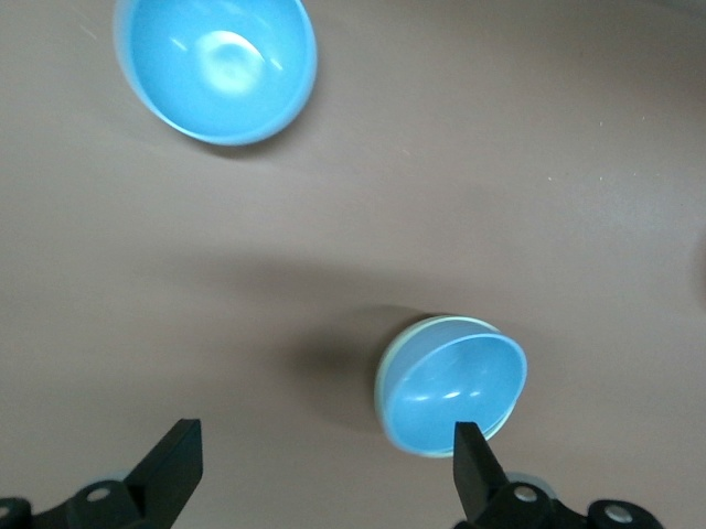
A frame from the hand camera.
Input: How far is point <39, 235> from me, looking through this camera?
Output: 354 millimetres
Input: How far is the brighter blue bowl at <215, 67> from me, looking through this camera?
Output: 347 millimetres
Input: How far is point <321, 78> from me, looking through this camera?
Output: 369 millimetres
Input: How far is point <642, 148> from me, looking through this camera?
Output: 430 millimetres
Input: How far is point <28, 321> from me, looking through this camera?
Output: 363 millimetres
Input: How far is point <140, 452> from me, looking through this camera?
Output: 398 millimetres
